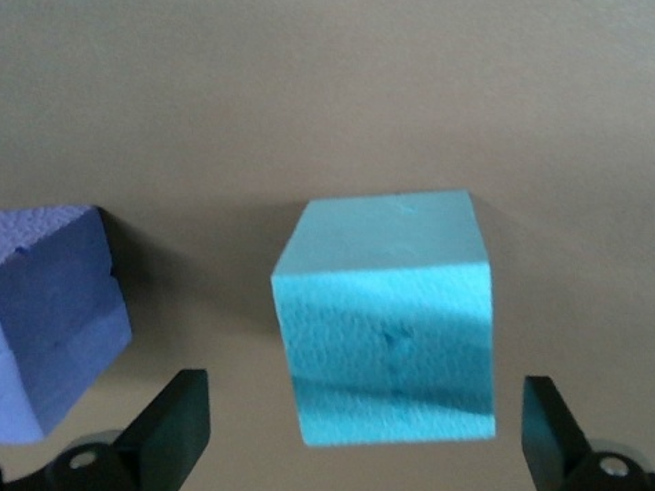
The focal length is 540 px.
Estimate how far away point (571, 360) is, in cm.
21.8
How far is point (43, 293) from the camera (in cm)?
17.1
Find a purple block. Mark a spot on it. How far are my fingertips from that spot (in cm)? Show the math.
Where the fingertips would meet: at (366, 401), depth ≈ 16.4 cm
Purple block: at (42, 323), depth ≈ 17.0 cm
Ahead = object depth − fingertip depth = 17.0 − 16.4 = 0.6 cm
Right of the fingertips ≈ -10.4 cm
Down from the fingertips ≈ -2.2 cm
Straight-line distance = √(ahead² + right² + down²) = √(0.6² + (-10.4)² + (-2.2)²) = 10.6 cm
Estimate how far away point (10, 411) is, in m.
0.163
